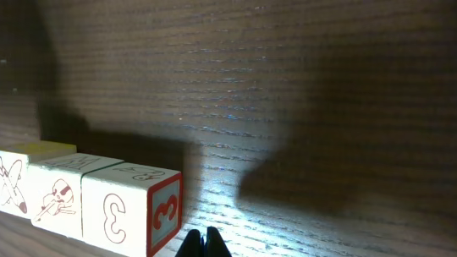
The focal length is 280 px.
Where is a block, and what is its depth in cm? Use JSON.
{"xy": [131, 191], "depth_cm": 9.6}
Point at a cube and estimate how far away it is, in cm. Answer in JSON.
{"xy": [57, 173], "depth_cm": 10.8}
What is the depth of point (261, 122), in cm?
10.6
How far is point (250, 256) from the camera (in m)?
0.116
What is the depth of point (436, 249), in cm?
9.0
